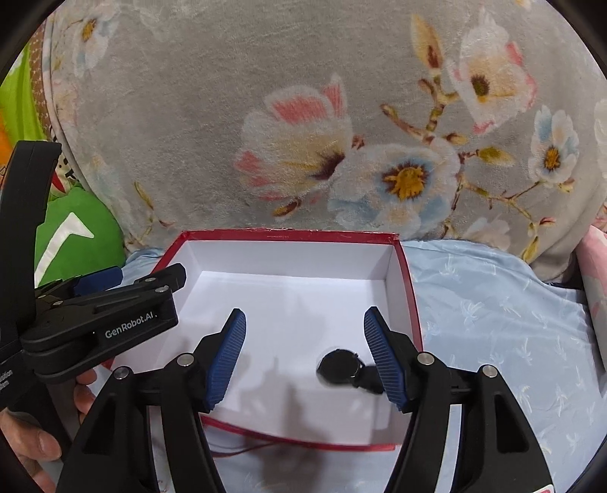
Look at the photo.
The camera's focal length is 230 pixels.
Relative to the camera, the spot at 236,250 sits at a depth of 34.8cm.
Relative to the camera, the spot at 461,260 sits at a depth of 34.5cm.
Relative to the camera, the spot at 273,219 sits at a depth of 40.4cm.
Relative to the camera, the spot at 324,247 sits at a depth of 32.0cm.
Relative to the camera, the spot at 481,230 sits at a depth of 35.8cm.
